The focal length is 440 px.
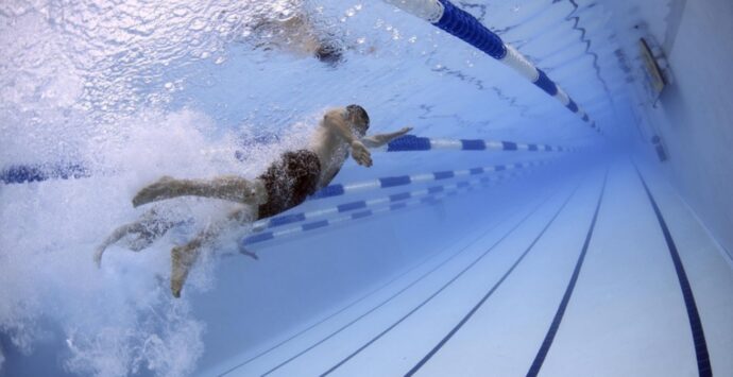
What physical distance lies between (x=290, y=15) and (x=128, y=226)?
2314 mm

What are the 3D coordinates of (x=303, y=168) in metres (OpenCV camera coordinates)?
(-0.44, -0.14, 3.06)

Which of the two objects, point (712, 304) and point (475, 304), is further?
point (475, 304)

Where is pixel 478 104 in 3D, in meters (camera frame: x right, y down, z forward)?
(2.02, -1.51, 7.97)

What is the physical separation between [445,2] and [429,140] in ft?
9.72

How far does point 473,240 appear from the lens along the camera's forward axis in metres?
10.3

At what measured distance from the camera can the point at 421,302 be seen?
584 cm

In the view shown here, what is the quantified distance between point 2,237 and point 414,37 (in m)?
5.83

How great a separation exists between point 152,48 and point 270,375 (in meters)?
3.72

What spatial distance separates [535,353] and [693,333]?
908 millimetres

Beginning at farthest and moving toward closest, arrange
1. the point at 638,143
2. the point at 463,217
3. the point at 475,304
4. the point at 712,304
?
the point at 638,143 > the point at 463,217 > the point at 475,304 > the point at 712,304

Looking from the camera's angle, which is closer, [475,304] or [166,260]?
[475,304]

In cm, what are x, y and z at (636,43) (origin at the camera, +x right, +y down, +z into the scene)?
(334, -180, 547)

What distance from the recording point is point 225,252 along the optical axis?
7.18 metres

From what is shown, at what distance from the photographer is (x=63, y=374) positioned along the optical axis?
225 inches

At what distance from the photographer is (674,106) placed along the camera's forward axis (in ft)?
16.4

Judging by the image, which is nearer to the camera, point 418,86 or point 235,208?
point 235,208

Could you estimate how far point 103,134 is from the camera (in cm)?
474

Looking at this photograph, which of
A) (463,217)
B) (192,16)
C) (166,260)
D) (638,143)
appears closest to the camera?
(192,16)

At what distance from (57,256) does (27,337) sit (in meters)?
1.15

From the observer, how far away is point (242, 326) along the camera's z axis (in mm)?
7215

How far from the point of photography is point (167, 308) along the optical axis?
6477mm

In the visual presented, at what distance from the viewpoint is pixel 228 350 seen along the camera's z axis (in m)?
6.90
